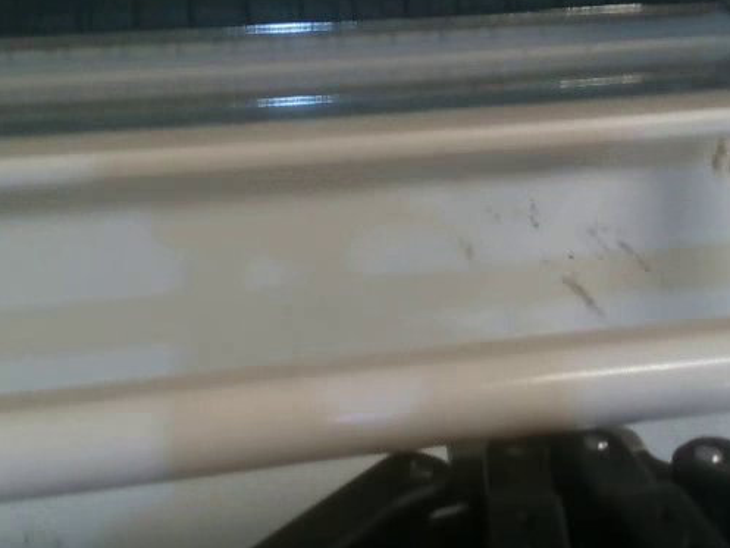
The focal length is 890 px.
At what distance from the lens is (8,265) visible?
0.367 m

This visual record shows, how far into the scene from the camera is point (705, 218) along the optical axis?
1.313 ft

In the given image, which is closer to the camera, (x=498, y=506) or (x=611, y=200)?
(x=498, y=506)

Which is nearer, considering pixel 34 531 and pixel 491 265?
pixel 34 531

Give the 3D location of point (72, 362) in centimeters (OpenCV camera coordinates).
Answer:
(-11.3, 3.4, 34.6)

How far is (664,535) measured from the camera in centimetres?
10.7

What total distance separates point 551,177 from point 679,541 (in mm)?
316

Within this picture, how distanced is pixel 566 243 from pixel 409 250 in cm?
6.9

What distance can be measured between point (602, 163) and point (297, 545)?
33.6 cm

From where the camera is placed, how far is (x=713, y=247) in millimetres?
391

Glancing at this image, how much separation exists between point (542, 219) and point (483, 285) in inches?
1.77

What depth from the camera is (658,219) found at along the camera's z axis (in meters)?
0.398

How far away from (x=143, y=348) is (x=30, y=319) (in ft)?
0.149

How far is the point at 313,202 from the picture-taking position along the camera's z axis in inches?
15.49

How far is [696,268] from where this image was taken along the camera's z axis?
0.385 m

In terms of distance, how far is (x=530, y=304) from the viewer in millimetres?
371

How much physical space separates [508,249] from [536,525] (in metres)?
0.284

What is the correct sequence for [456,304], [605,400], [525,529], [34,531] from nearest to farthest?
[525,529]
[605,400]
[34,531]
[456,304]

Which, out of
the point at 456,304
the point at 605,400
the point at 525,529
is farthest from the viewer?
the point at 456,304

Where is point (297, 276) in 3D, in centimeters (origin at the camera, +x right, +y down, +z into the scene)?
(-2.9, 0.1, 38.4)

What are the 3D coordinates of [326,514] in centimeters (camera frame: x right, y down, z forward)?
(-0.5, 3.3, 12.0)

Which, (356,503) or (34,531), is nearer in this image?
(356,503)

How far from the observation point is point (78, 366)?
0.345 meters
